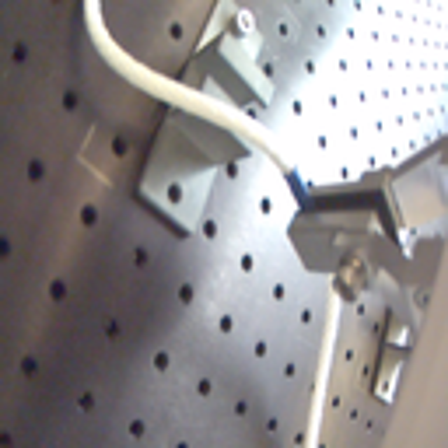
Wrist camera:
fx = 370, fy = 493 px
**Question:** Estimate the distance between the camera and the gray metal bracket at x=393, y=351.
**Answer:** Roughly 24.6 cm.

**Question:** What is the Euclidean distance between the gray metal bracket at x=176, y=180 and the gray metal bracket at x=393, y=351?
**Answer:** Roughly 19.1 cm.

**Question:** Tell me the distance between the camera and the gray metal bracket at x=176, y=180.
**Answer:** Roughly 15.1 cm.

